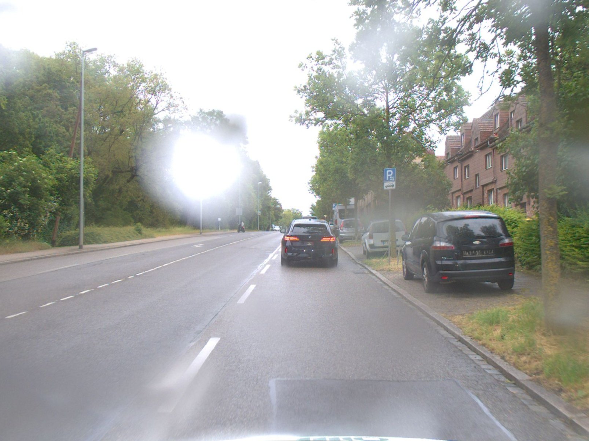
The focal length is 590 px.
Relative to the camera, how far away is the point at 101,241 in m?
38.0

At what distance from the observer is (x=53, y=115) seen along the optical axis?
4615 cm

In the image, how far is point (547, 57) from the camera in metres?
7.00

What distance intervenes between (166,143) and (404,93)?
46.8m

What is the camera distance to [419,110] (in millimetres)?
19638

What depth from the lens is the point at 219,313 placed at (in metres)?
9.64

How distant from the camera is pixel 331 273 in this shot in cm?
1682

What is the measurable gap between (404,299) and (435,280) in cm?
78

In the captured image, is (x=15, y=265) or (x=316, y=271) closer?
(x=316, y=271)

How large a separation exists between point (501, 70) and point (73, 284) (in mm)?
10552

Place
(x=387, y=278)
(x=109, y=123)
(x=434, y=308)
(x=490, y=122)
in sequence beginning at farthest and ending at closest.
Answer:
(x=109, y=123)
(x=490, y=122)
(x=387, y=278)
(x=434, y=308)

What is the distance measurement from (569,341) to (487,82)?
3.75 m

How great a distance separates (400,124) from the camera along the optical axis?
1903cm

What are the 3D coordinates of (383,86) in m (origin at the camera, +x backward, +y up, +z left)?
(-19.94, 4.31, -3.00)

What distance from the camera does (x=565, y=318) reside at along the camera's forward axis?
25.7ft

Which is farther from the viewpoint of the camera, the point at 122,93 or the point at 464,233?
the point at 122,93

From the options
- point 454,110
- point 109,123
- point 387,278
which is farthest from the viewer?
point 109,123

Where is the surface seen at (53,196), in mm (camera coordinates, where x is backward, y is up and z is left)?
(-33277, 1256, 13315)

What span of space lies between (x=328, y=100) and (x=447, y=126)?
4538 mm

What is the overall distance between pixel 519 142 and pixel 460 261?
460 centimetres

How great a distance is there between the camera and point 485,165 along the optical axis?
45463 millimetres

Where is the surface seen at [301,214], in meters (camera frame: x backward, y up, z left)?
(-18.73, 0.17, -0.23)
